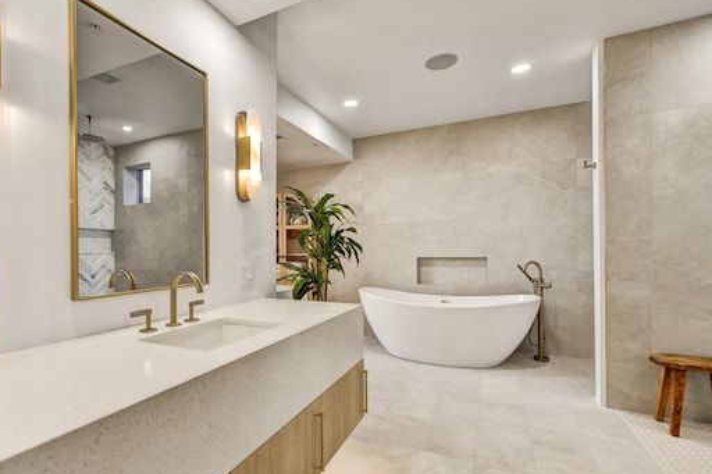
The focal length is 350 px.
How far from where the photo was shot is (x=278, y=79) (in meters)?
3.20

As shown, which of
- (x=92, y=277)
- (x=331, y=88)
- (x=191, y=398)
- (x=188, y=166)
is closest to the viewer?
(x=191, y=398)

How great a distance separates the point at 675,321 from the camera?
2634 mm

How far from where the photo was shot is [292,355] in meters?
1.23

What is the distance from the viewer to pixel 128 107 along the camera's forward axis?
4.68 feet

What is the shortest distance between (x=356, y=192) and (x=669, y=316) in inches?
131

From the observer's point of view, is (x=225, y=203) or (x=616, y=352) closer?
(x=225, y=203)

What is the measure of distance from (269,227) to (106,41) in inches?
50.7

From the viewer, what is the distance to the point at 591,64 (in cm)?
319

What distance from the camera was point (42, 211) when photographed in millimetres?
1095

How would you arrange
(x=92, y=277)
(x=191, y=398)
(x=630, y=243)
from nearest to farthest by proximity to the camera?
(x=191, y=398), (x=92, y=277), (x=630, y=243)

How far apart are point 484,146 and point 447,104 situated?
2.47 feet

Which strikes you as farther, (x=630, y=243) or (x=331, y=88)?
(x=331, y=88)

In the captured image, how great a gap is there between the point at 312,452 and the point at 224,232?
119 centimetres

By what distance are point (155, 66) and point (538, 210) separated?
3924 mm

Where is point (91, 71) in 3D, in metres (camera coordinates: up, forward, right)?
(0.63, 1.27, -1.02)

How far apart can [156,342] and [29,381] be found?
53 cm

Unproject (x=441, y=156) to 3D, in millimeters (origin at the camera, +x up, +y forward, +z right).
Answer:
(995, 4514, 1024)

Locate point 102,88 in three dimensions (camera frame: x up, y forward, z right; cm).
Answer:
(59, 132, -101)

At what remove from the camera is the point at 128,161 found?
142 cm

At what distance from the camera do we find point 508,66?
10.4ft

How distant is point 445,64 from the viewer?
3093 millimetres

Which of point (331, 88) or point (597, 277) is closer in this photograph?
point (597, 277)
